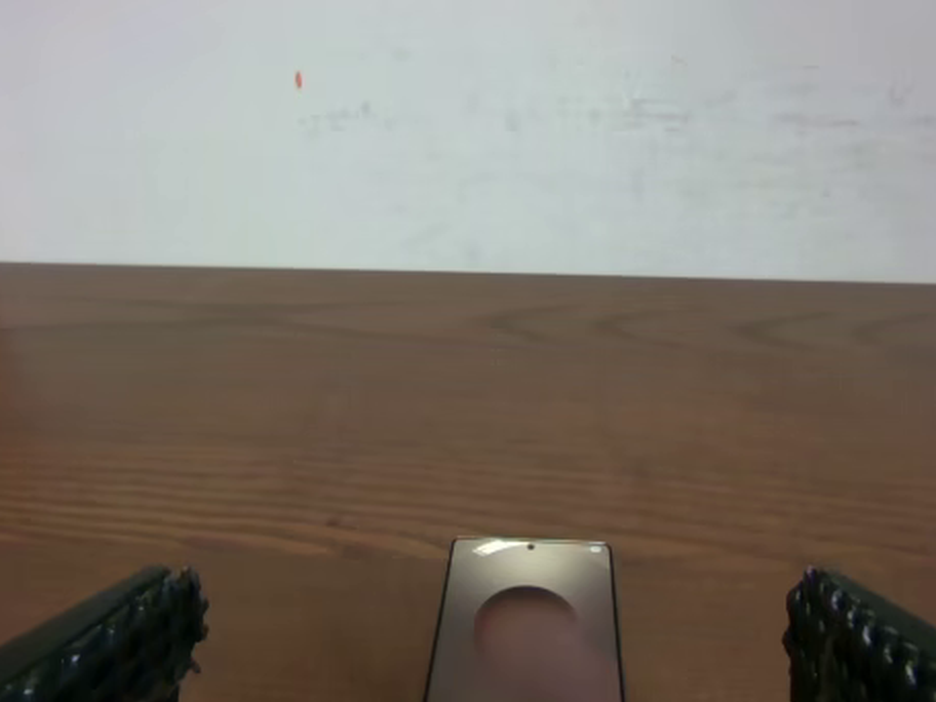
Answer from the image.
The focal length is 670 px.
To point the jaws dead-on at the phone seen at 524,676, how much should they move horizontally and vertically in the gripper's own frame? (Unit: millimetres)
Go 12 millimetres to the right and 157 millimetres down.

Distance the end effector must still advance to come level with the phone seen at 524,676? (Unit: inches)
That'd be 4.5 inches.

